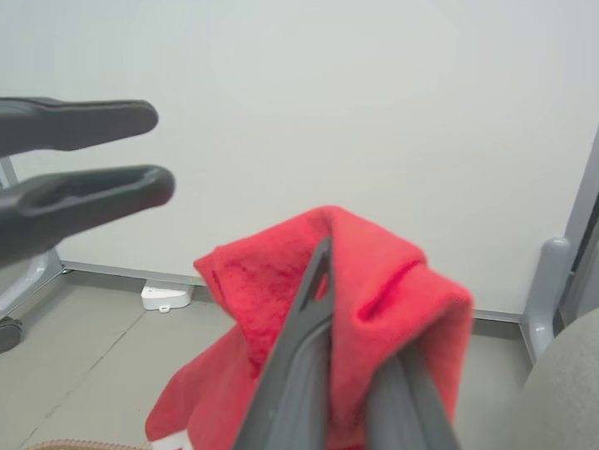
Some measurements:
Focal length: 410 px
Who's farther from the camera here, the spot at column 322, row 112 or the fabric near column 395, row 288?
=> spot at column 322, row 112
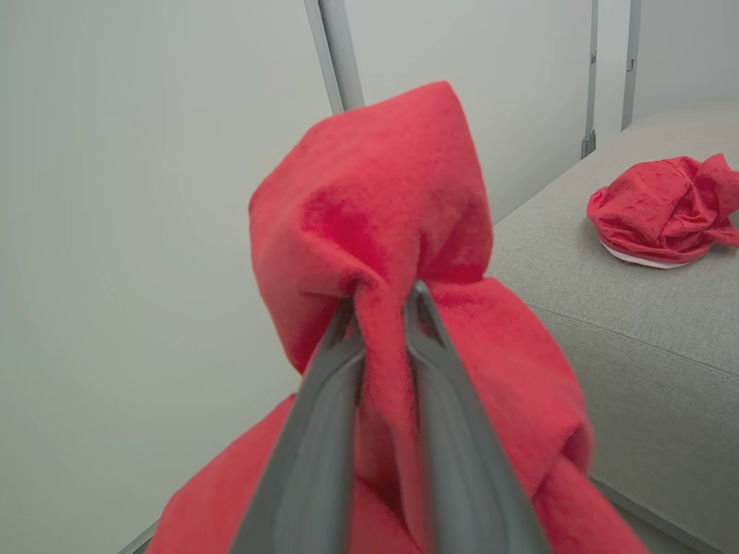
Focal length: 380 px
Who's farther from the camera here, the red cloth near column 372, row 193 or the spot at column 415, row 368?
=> red cloth near column 372, row 193
